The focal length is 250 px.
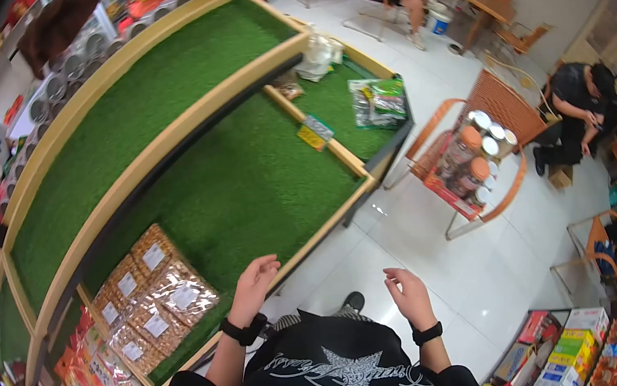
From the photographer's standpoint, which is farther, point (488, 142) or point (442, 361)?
point (488, 142)

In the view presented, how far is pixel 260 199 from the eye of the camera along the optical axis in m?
0.853

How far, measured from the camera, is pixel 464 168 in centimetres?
89.9

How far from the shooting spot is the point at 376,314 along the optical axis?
130.1 cm

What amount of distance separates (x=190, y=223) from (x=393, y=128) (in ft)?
2.997

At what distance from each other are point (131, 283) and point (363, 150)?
1041mm

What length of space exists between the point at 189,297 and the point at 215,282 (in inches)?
4.36

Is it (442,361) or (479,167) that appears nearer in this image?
(442,361)

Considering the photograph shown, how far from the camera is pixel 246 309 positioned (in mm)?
369

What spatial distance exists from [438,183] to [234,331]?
3.254 feet

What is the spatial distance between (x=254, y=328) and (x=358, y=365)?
0.216 meters

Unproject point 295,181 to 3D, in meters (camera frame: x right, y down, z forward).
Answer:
(-0.045, -0.041, 0.876)

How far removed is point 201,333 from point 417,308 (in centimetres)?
70.4

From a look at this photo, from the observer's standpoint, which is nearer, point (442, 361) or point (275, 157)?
point (442, 361)

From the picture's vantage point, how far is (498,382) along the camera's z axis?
34.32 inches

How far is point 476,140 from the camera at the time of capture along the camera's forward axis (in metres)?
0.816

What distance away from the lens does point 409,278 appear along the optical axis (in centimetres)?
41.8

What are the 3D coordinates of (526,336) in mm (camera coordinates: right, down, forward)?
(1444, 986, 969)

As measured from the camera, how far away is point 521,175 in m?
0.845

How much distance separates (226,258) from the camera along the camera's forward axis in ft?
2.576

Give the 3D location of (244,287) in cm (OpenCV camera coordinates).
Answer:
(-11.1, 15.9, 39.2)
